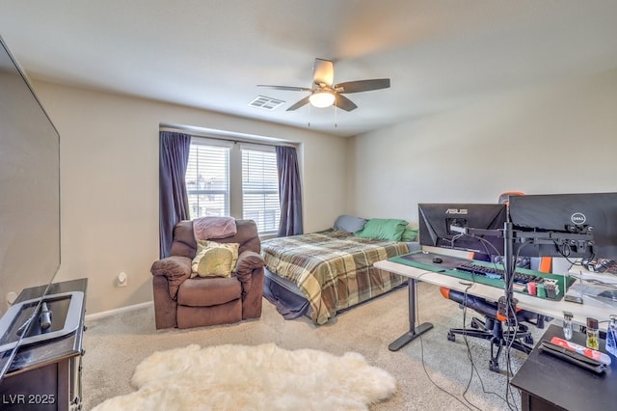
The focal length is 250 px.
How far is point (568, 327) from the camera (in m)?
1.167
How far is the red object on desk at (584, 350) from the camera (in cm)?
103.4
